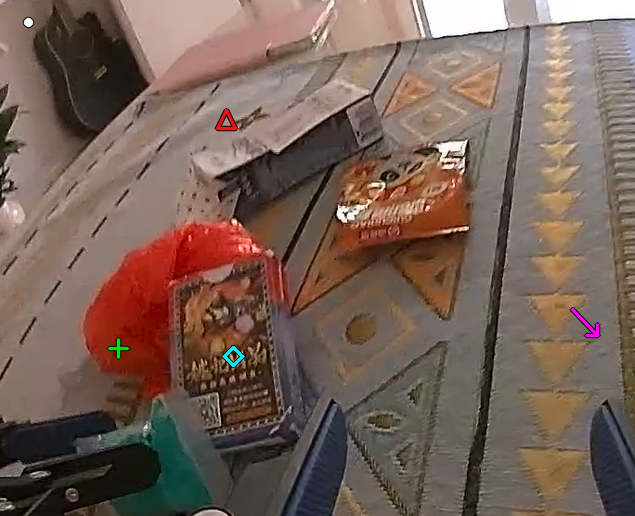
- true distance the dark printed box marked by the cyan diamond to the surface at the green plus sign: 3.3 inches
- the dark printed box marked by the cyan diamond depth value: 10.1 inches
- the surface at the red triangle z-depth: 22.4 inches
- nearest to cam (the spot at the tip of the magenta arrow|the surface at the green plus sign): the spot at the tip of the magenta arrow
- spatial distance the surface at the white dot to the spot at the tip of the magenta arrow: 86.8 inches
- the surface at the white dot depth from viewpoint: 71.3 inches
